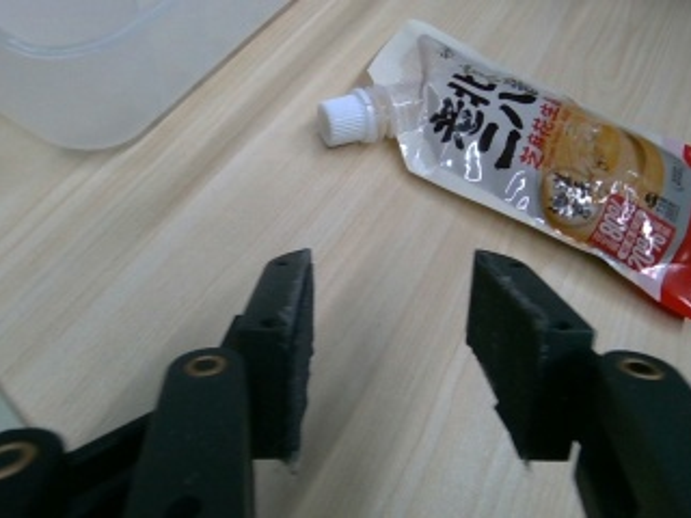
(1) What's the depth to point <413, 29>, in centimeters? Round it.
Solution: Around 23 centimeters.
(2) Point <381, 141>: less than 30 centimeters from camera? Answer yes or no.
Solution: Yes.
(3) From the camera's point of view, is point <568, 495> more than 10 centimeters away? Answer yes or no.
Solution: Yes.
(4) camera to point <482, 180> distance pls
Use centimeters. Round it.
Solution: That's 18 centimeters.
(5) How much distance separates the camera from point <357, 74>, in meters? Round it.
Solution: I'd estimate 0.21 meters.
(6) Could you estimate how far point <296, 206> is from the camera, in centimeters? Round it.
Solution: Estimated at 17 centimeters.
